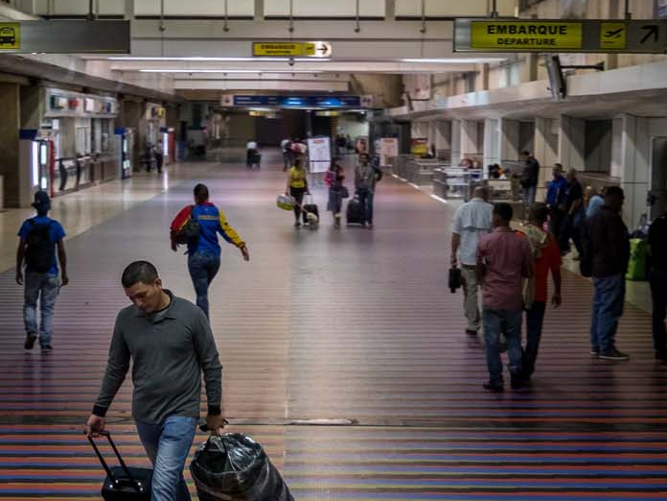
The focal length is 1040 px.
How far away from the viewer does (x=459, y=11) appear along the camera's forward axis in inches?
853

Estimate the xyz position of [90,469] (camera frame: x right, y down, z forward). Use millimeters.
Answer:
(-1506, 1352, 6497)

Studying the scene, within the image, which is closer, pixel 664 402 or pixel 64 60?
pixel 664 402

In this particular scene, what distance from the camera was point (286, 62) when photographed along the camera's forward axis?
26.1 meters

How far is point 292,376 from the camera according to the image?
8.96 m

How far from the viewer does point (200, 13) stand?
21.3 meters

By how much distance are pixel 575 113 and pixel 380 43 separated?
4.69 meters

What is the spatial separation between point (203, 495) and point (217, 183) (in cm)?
3211

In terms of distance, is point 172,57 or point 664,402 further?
point 172,57

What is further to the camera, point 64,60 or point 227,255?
point 64,60

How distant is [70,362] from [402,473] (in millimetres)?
3942

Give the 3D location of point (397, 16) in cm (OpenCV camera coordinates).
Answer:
(132, -485, 2143)

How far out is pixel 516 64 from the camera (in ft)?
84.7

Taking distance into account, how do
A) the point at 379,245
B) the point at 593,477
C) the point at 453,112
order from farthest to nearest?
the point at 453,112 → the point at 379,245 → the point at 593,477

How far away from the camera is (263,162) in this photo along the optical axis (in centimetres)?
5499

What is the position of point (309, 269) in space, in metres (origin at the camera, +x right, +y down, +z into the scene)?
(-0.37, 0.27, 15.49)

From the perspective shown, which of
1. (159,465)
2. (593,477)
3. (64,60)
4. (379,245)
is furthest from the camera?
(64,60)

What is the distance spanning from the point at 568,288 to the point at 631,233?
154 inches

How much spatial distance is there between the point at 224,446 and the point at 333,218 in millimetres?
18826

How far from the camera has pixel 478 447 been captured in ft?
23.4

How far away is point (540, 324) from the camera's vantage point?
8920mm

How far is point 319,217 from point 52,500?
18055 millimetres

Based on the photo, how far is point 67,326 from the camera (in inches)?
434
